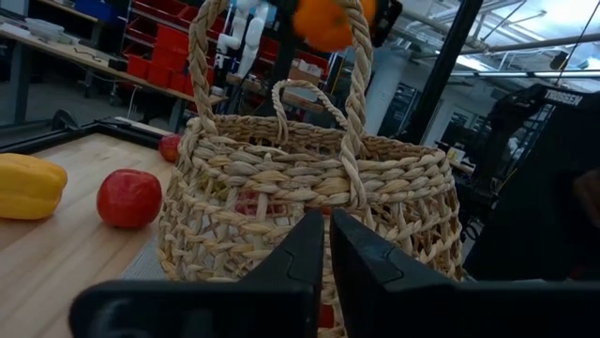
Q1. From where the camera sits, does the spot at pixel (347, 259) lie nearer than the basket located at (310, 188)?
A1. Yep.

